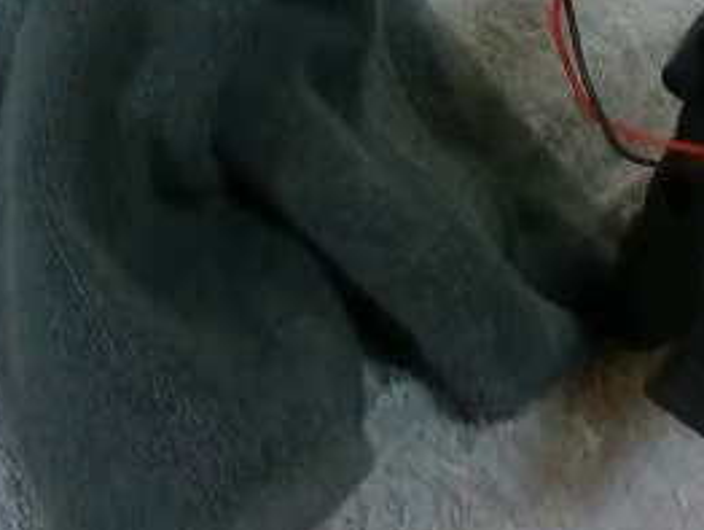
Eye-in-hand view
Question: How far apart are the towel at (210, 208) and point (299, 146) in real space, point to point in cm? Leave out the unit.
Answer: 2.8

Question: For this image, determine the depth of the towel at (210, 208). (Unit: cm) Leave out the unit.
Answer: 41.6

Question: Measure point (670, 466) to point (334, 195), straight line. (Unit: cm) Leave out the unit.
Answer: 11.0

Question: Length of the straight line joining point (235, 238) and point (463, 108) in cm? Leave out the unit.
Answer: 7.8

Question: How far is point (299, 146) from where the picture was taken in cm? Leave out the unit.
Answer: 41.3

